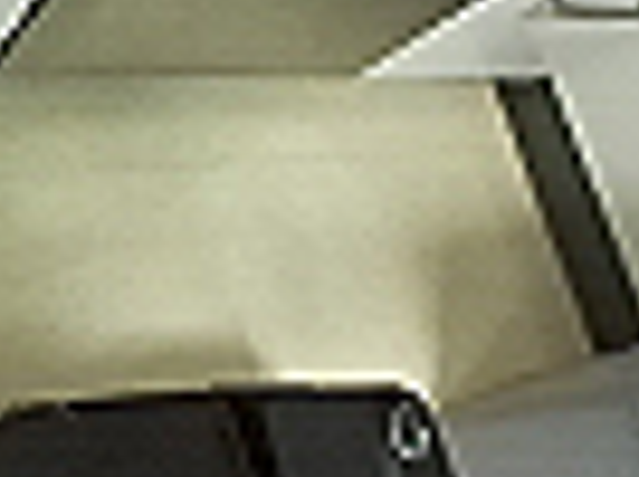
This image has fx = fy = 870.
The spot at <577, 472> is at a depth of 1.22 m.
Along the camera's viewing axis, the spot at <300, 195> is 1.38 m out.
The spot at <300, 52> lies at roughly 1.21 m from the camera.
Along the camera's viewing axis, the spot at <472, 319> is 1.55 m out.
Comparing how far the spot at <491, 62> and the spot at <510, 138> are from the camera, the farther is the spot at <510, 138>.
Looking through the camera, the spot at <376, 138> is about 1.53 m away.
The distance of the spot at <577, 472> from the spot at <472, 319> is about 0.38 m.
